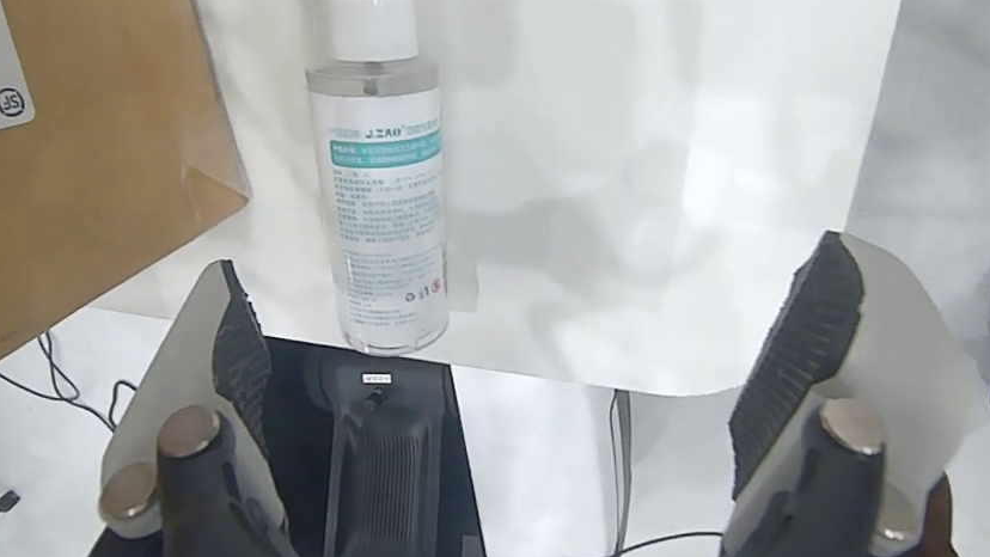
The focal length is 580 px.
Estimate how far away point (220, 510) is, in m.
0.068
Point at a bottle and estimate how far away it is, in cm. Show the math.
Position in the image: (376, 104)
Opposite edges: (313, 123), (439, 108)
Span in pixels = sqrt((439 - 313)^2 + (123 - 108)^2) = 127 px
Actual span: about 3.6 cm
Distance = focal length * actual span / span in pixels = 580 * 3.6 / 127 = 16.4 cm
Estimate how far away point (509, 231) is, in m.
0.207
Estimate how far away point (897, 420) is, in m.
0.080
